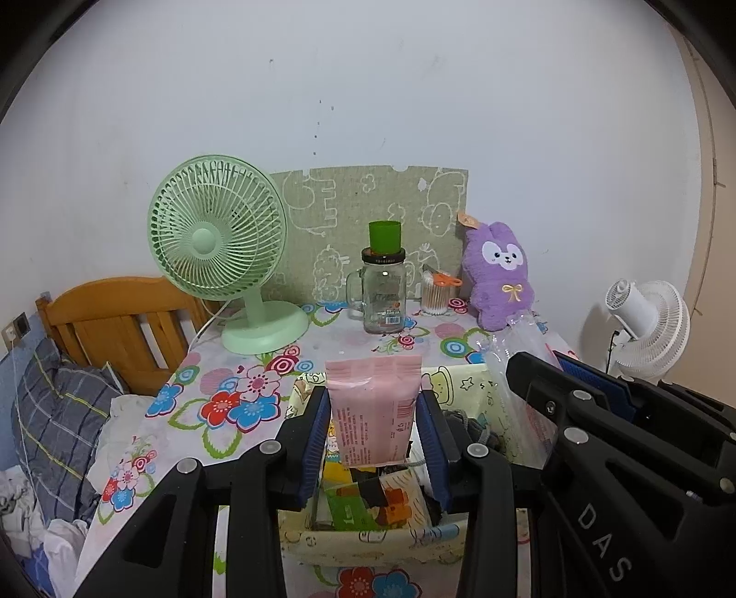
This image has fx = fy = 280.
What's the green cap's width? 2 inches
which one closer to camera, the green fan or the green cap? The green fan
Find the distance between the green fan @ [215, 215] and the green cap @ [384, 233]. 10 inches
